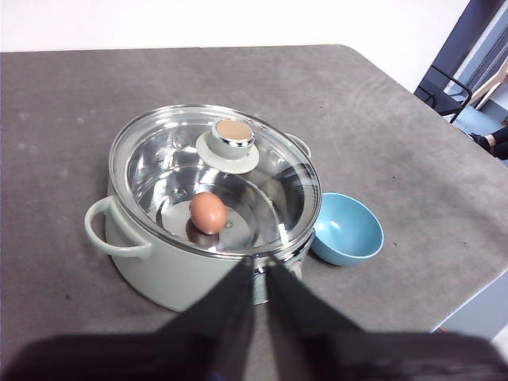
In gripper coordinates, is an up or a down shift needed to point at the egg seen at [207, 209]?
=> down
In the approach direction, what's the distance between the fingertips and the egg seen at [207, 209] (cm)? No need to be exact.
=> approx. 27 cm
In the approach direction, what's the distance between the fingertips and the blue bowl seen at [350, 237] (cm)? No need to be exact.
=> approx. 38 cm
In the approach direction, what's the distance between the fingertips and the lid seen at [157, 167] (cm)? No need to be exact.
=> approx. 32 cm
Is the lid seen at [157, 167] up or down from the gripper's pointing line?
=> down
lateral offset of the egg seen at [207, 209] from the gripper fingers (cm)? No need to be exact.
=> 6 cm left
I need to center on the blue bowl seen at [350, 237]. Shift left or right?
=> right
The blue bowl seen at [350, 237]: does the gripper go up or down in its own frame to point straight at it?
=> down
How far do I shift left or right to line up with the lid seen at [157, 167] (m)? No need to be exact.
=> 0.13 m left
